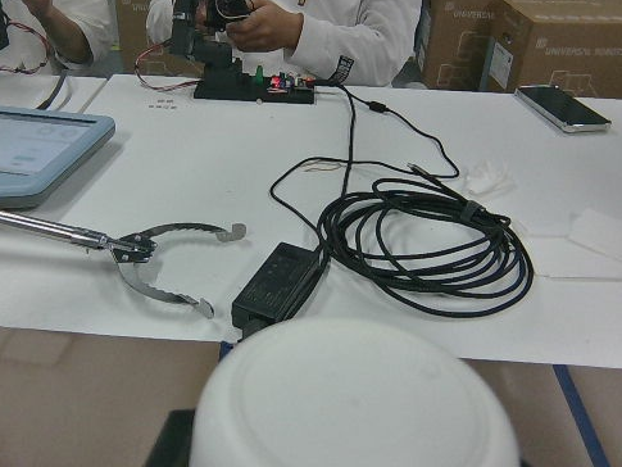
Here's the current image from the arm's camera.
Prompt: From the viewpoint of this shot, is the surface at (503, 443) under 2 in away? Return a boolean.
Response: false

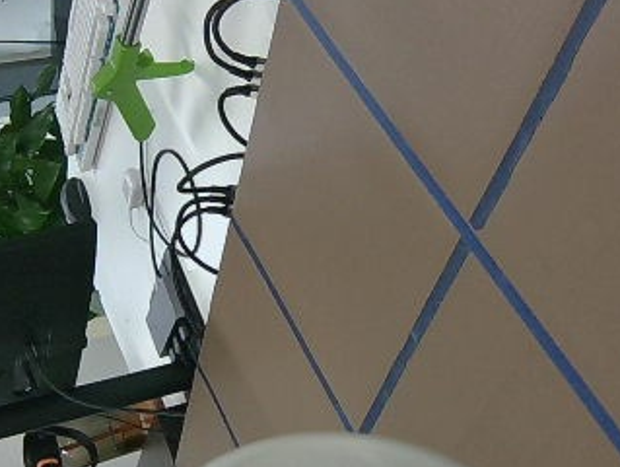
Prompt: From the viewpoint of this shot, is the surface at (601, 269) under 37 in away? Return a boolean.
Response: true

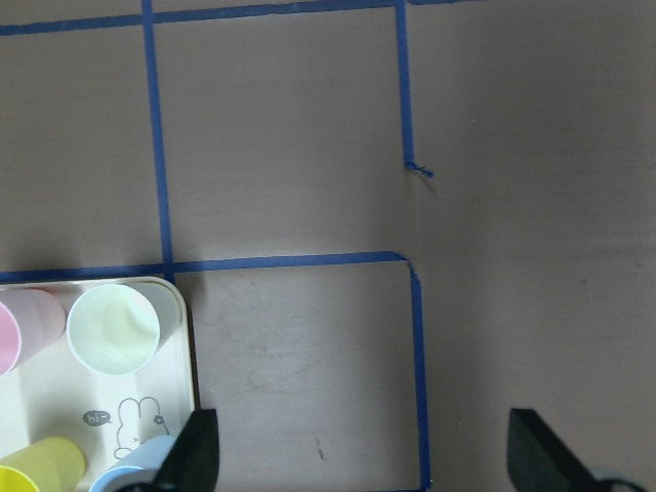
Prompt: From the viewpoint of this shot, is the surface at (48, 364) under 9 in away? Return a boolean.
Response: false

